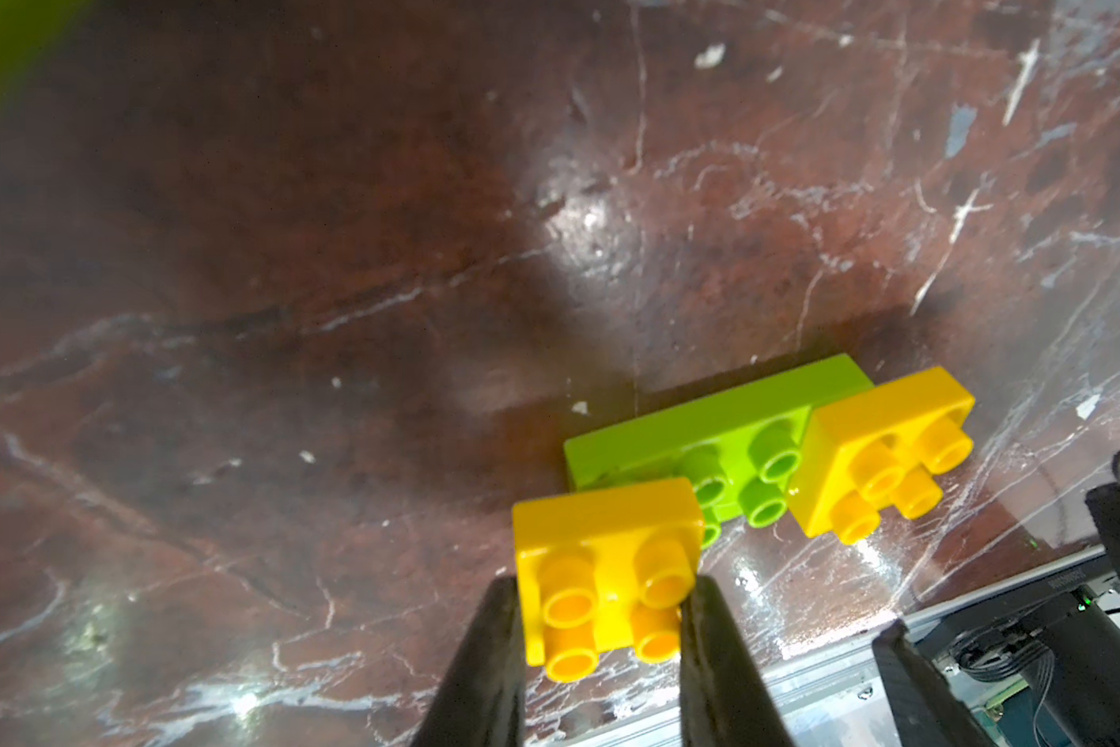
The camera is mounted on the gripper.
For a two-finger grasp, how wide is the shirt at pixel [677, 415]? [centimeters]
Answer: not in view
